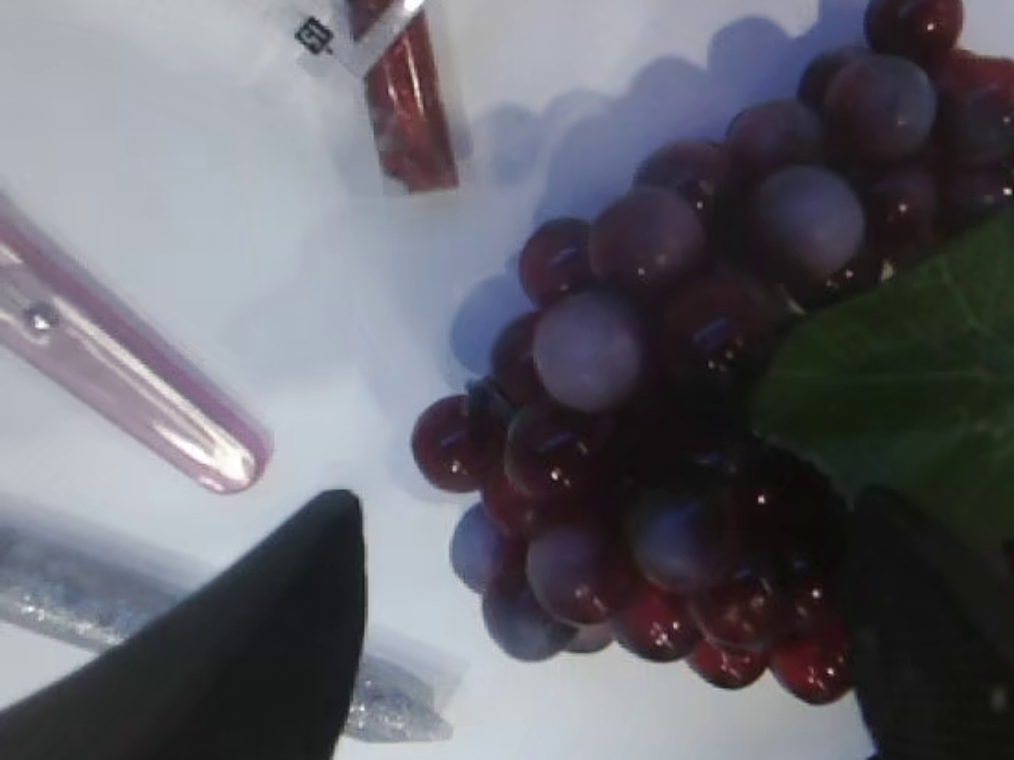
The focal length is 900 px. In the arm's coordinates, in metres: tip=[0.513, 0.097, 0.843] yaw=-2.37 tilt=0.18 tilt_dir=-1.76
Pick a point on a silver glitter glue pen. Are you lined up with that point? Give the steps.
Silver glitter glue pen: pixel (80, 600)
Going straight down, the gripper lands at: (589, 495)
Offset right in the image ≈ -0.094 m
Offset up in the image ≈ -0.041 m
Image right, in the arm's axes = (cos(yaw), sin(yaw)) = (cos(-2.37), sin(-2.37)) = (-0.717, -0.697)
Image up, in the arm's axes = (-sin(yaw), cos(yaw)) = (0.697, -0.717)
Move = offset right × image right + offset up × image up = -0.094 × (-0.717, -0.697) + (-0.041) × (0.697, -0.717) = (0.039, 0.095) m
New position = tip + move = (0.513, 0.097) + (0.039, 0.095) = (0.552, 0.192) m
Length of the move = √(0.039² + 0.095²) = 0.103 m
Lined up (within 0.02 m)? 0.103 ≥ 0.02, so no
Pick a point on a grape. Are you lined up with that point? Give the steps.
Grape: pixel (591, 341)
Going straight down, the gripper lands at: (589, 495)
Offset right in the image ≈ 0.000 m
Offset up in the image ≈ 0.023 m
Image right, in the arm's axes = (cos(yaw), sin(yaw)) = (cos(-2.37), sin(-2.37)) = (-0.717, -0.697)
Image up, in the arm's axes = (-sin(yaw), cos(yaw)) = (0.697, -0.717)
Move = offset right × image right + offset up × image up = 0.000 × (-0.717, -0.697) + 0.023 × (0.697, -0.717) = (0.016, -0.016) m
New position = tip + move = (0.513, 0.097) + (0.016, -0.016) = (0.529, 0.081) m
Length of the move = √(0.016² + (-0.016)²) = 0.023 m
Lined up (within 0.02 m)? 0.023 ≥ 0.02, so no
